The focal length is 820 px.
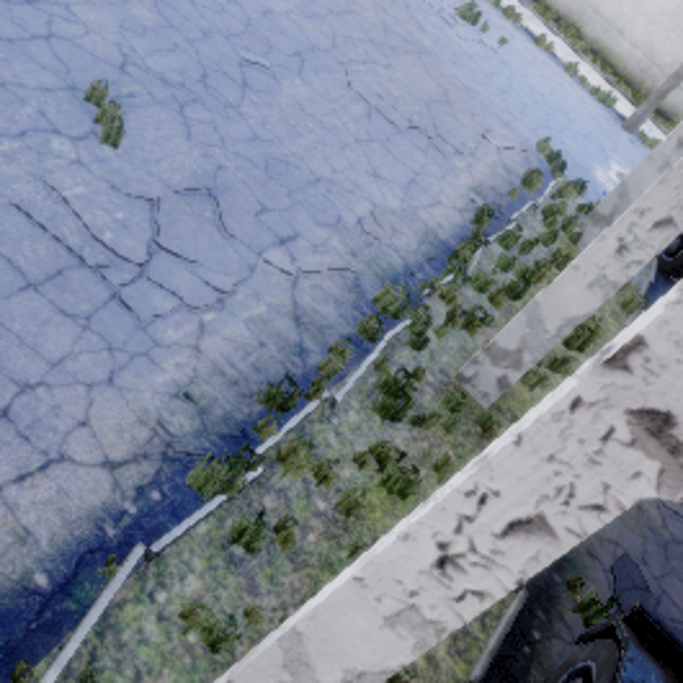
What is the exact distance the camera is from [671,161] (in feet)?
50.1

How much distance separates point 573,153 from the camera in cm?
2081

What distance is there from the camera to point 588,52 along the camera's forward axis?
96.5 ft

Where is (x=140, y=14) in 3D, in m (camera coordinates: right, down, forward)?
(-3.10, -5.15, 12.57)

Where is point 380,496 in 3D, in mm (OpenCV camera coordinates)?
(441, 1591, 8982)

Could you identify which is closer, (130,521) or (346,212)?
(130,521)

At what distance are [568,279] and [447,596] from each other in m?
6.03

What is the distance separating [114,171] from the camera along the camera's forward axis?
983cm

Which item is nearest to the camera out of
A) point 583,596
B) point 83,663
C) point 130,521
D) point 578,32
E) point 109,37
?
point 83,663

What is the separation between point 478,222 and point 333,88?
12.0 ft

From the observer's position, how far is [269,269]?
34.0ft

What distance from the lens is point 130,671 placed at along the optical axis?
641cm

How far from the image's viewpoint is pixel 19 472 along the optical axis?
686 centimetres

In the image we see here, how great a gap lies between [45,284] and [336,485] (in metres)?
3.53

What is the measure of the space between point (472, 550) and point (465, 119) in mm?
14768

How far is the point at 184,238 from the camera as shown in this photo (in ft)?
31.9

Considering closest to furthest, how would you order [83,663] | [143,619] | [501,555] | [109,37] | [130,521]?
[501,555] < [83,663] < [143,619] < [130,521] < [109,37]

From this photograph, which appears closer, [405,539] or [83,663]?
[405,539]

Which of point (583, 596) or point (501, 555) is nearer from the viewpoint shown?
point (501, 555)

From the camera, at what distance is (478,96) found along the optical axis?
19.3 m

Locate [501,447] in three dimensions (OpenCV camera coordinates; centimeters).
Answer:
(82, 51, 421)

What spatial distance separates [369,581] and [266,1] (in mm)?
13569

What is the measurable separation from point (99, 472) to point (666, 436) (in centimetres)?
501
